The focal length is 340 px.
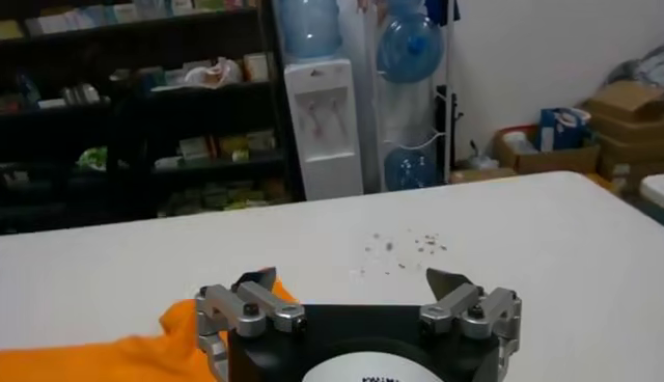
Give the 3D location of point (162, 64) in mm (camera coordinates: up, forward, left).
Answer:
(669, 1776, 913)

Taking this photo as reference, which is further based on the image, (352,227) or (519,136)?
(519,136)

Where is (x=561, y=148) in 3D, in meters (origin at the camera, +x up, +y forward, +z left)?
(0.229, 1.790, -1.201)

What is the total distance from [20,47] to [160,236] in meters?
1.920

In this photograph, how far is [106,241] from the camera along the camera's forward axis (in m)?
0.557

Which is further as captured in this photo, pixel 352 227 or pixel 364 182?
pixel 364 182

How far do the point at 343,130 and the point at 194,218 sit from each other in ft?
3.635

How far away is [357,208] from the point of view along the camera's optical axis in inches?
21.58

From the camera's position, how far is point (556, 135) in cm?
178.1

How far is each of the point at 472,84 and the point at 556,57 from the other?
45.9 centimetres

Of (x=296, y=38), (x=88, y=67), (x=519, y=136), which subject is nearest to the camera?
(x=88, y=67)

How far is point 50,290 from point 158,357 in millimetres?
255

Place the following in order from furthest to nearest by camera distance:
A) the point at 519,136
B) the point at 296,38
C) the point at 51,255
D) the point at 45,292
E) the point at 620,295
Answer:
the point at 519,136, the point at 296,38, the point at 51,255, the point at 45,292, the point at 620,295

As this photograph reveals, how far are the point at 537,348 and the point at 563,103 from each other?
6.836 feet

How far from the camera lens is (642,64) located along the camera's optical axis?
5.765 ft

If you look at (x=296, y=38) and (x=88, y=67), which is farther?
(x=296, y=38)

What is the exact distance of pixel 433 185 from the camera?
1658 millimetres

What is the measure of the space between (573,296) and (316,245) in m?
0.300

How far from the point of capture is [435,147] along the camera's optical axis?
5.664 ft

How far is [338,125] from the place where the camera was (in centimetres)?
159.6

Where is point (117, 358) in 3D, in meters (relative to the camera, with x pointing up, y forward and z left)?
(-0.169, 0.342, 0.222)

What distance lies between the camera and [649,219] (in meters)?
0.430

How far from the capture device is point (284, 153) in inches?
69.28
